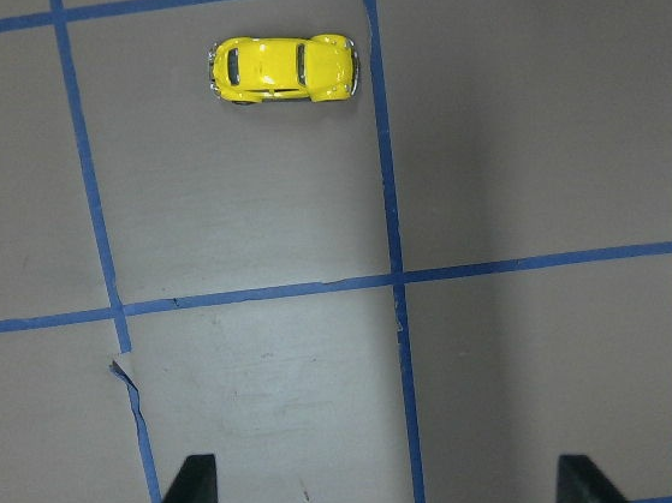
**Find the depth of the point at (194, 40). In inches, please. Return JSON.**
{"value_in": 17.2}

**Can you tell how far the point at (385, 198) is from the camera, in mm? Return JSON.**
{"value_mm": 454}

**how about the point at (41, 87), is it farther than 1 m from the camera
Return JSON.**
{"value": false}

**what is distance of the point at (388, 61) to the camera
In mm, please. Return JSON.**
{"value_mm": 436}

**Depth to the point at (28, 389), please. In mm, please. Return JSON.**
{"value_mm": 487}

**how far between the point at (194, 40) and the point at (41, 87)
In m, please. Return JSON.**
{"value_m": 0.127}

